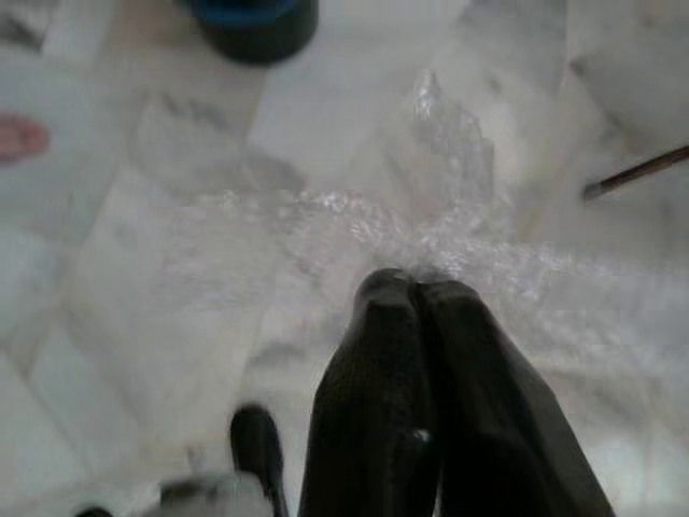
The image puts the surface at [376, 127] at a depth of 31.2 inches.
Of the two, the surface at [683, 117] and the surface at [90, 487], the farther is the surface at [683, 117].
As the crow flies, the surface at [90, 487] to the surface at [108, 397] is 5.2 inches.
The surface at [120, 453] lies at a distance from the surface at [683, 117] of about 46.2 inches.
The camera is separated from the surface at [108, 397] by 27.0 inches.
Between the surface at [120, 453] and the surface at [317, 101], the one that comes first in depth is the surface at [120, 453].
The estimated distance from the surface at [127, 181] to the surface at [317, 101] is 14.5 inches.
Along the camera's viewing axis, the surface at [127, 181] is 30.2 inches out.
